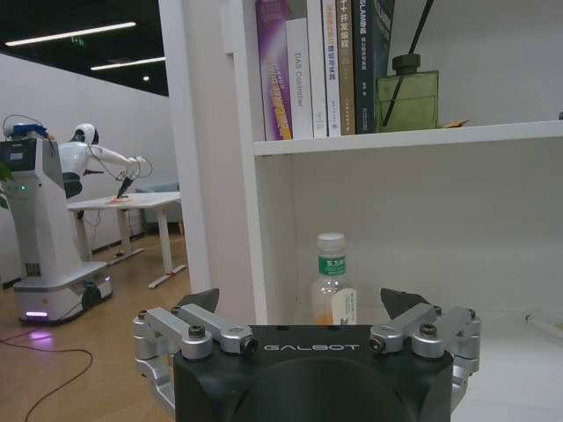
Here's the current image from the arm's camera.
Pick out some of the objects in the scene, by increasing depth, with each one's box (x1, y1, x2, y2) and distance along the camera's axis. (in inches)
- dark blue book: [352, 0, 395, 134], 18.4 in
- brown book: [336, 0, 355, 135], 18.6 in
- white book: [322, 0, 341, 136], 18.8 in
- white table: [452, 311, 563, 422], 18.9 in
- white book: [307, 0, 327, 138], 19.0 in
- purple book: [257, 0, 292, 141], 19.5 in
- clear plastic bottle: [311, 233, 357, 325], 19.7 in
- white book: [286, 18, 313, 139], 19.8 in
- green glass bottle: [376, 54, 439, 132], 20.6 in
- white mobile robot: [0, 124, 145, 324], 92.8 in
- white table: [68, 192, 186, 288], 124.9 in
- gray sofa: [135, 179, 184, 234], 195.5 in

